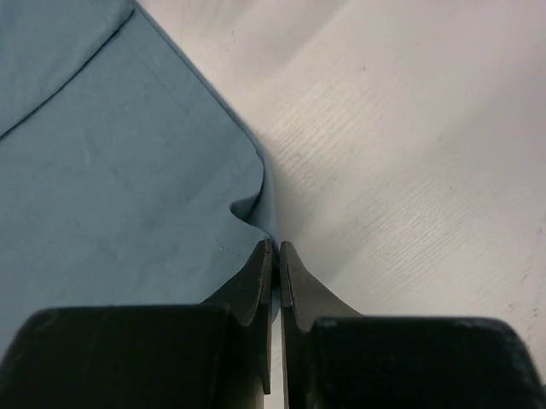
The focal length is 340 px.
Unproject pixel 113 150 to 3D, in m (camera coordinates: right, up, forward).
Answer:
(-0.130, 0.047, 0.261)

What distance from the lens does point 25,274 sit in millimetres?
281

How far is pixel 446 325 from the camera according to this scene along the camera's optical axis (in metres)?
0.033

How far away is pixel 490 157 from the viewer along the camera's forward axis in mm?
222

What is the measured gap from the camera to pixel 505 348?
0.102ft

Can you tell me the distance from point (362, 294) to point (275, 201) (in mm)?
91

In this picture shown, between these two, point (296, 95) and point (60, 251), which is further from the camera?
point (60, 251)

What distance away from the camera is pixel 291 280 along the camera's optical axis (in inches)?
3.82

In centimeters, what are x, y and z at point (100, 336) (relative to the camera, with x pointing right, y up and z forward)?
(-1.7, -1.2, 3.2)

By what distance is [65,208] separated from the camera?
27.1cm

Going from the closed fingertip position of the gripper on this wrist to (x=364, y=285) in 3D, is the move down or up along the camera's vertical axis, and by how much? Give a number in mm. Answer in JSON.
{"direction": "down", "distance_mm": 37}

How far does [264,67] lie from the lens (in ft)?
0.785

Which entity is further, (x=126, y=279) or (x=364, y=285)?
(x=126, y=279)

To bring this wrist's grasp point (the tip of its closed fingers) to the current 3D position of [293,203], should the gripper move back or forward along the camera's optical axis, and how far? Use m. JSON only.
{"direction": "forward", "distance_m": 0.094}

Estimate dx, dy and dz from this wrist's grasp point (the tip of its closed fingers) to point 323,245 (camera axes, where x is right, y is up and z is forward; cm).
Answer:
(3.3, -0.8, 9.3)

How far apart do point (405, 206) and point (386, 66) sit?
97mm

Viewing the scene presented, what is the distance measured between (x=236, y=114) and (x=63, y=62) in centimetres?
14.7

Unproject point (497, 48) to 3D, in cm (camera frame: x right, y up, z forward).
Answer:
(14.2, 10.6, 21.6)

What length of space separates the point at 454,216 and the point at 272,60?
0.548ft

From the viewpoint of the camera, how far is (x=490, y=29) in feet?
0.709

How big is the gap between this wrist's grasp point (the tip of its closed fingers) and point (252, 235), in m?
0.097

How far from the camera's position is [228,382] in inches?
1.77

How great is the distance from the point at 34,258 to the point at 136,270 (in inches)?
3.64

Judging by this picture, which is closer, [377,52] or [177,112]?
[377,52]

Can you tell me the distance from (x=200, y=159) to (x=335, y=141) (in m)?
0.101
